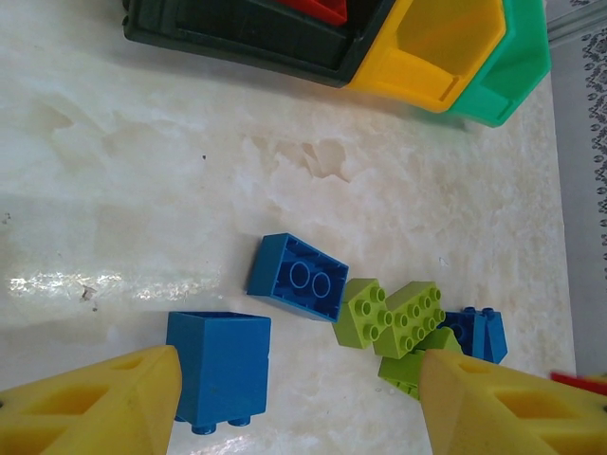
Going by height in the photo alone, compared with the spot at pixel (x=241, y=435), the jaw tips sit higher.
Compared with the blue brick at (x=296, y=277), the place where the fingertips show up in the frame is lower.
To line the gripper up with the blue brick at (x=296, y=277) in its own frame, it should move 0.2 cm left and 3.1 cm down.
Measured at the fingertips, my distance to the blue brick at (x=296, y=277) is 9.4 cm.
